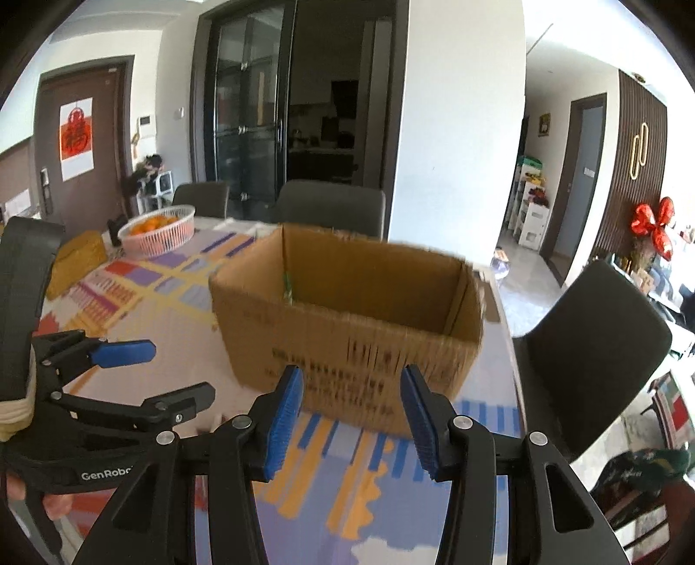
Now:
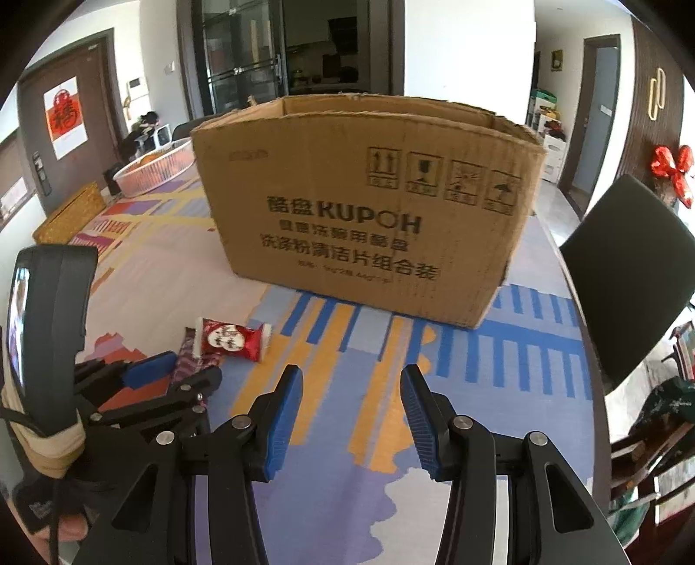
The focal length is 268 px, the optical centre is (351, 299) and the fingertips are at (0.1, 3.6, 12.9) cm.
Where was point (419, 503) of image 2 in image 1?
[375, 560]
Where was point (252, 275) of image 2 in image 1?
[252, 385]
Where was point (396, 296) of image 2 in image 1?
[365, 419]
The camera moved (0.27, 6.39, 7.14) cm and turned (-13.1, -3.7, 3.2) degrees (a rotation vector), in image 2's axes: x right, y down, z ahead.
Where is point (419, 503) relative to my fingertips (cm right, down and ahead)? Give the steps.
Match in image 1: (375, 560)
Lens distortion: too large to triangulate
Estimated depth: about 12.2 cm
Right of the camera: about 4.1 cm
Down from the camera: about 12.2 cm
From the fingertips = (right, down, depth) - fingertips = (4.1, 12.2, 12.2) - (0.1, 3.6, 12.9) = (4.0, 8.6, -0.7) cm
Between the fingers? no
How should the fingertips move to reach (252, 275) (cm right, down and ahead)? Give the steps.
Match in image 1: (252, 385)
Lens distortion: too large to triangulate
Estimated depth: about 24.4 cm
Right of the camera: about -9.5 cm
Down from the camera: about -2.3 cm
From the fingertips = (right, down, depth) - fingertips = (-9.5, -2.3, 24.4) - (0.1, 3.6, 12.9) = (-9.6, -5.9, 11.5) cm
Between the fingers? no
